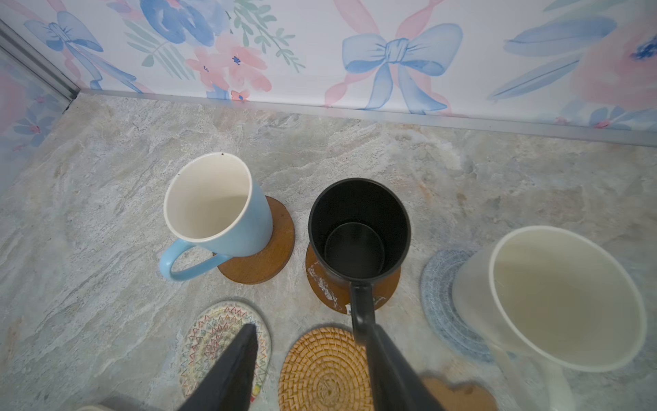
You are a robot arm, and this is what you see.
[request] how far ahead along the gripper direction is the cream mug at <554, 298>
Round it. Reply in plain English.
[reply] The along-axis distance from the fingertips to the cream mug at <554, 298> works out to 7 cm.
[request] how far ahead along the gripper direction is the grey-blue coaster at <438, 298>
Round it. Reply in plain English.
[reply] The along-axis distance from the fingertips to the grey-blue coaster at <438, 298> works out to 11 cm.
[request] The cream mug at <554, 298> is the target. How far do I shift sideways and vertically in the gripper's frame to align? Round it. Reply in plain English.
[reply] The in-plane displacement from the gripper axis to the cream mug at <554, 298> amounts to 20 cm to the right and 6 cm down.
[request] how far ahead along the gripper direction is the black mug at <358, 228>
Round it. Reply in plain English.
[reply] The along-axis distance from the fingertips to the black mug at <358, 228> works out to 17 cm.
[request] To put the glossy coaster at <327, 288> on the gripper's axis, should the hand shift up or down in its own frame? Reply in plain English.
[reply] To aim directly at the glossy coaster at <327, 288>, the end effector must shift, in its own frame, down.
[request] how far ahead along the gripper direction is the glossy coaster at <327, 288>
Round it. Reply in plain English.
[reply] The along-axis distance from the fingertips to the glossy coaster at <327, 288> works out to 13 cm.
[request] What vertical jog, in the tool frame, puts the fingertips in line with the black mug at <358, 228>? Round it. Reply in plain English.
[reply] The up/down move of the end effector in its own frame that lines it up with the black mug at <358, 228> is 6 cm down.
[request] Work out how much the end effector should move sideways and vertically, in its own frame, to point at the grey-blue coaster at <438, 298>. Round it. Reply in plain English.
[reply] To line the gripper up with the grey-blue coaster at <438, 298> in its own frame, it should move 14 cm to the right and 11 cm down.
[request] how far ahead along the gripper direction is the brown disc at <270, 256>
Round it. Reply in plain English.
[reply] The along-axis distance from the fingertips to the brown disc at <270, 256> works out to 17 cm.
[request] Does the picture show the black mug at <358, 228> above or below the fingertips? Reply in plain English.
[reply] In the picture, the black mug at <358, 228> is above the fingertips.
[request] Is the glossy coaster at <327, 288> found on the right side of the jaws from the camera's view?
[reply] yes
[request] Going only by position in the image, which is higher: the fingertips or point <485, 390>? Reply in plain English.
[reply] The fingertips are higher in the image.
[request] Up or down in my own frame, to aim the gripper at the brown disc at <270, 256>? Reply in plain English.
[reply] To aim directly at the brown disc at <270, 256>, the end effector must shift, in its own frame, down.
